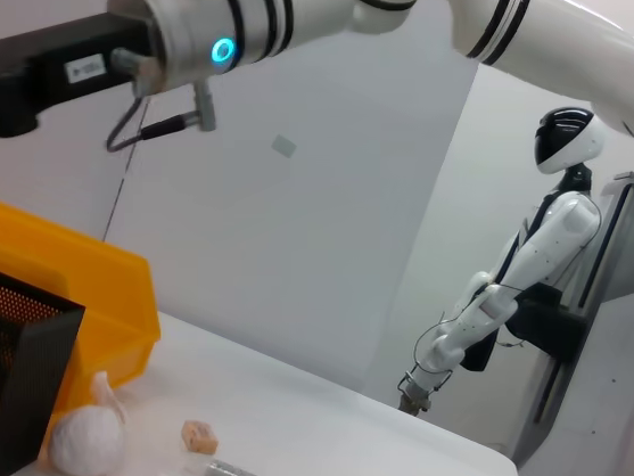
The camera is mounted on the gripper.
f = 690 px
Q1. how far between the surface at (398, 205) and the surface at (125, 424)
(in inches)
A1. approx. 18 inches

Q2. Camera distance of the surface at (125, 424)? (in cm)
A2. approx. 56 centimeters

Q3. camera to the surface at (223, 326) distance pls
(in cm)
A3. approx. 93 centimeters

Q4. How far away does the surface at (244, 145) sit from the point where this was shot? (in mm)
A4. approx. 913 millimeters

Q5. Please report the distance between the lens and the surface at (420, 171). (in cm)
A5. approx. 87 centimeters

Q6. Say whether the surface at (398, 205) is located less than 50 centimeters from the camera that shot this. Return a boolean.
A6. false

